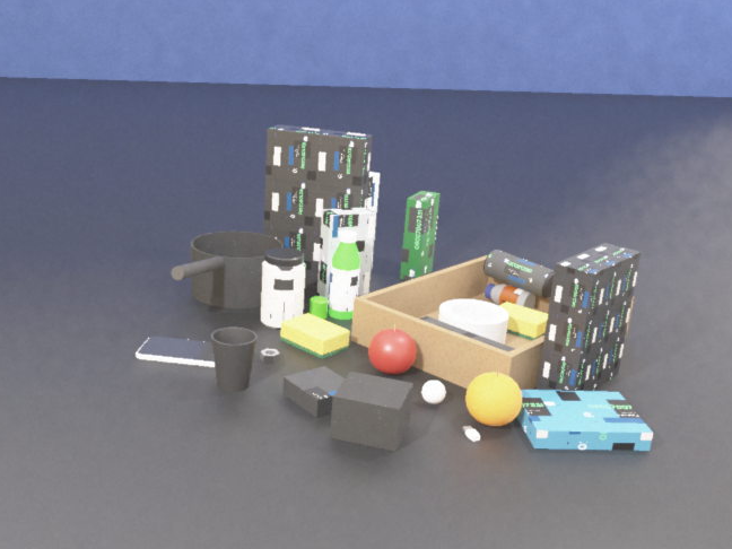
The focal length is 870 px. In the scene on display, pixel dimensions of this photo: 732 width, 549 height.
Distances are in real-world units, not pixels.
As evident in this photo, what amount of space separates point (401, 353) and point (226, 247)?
52.2 centimetres

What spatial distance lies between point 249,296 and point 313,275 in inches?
7.34

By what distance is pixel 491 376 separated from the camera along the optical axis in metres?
1.182

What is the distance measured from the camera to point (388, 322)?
1.379m

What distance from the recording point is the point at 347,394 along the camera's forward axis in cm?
111.3

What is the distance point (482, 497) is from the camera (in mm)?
1024

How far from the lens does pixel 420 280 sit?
1.530 meters

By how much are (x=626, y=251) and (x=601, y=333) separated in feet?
0.444

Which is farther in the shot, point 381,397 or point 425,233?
point 425,233

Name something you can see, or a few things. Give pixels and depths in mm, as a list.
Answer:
- box (371, 410): 1099 mm
- ball (434, 392): 1226 mm

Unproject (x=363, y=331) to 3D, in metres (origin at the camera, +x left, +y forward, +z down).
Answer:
(0.005, 1.419, 0.094)

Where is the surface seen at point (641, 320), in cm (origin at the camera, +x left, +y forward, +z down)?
(-51.4, 164.0, 8.6)

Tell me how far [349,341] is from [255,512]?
511mm

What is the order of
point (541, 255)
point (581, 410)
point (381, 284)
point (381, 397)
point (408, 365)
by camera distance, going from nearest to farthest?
point (381, 397)
point (581, 410)
point (408, 365)
point (381, 284)
point (541, 255)

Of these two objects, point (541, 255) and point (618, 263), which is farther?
point (541, 255)

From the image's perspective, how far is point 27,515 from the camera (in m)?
0.916

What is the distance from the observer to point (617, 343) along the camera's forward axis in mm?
1354

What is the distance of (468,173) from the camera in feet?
9.282
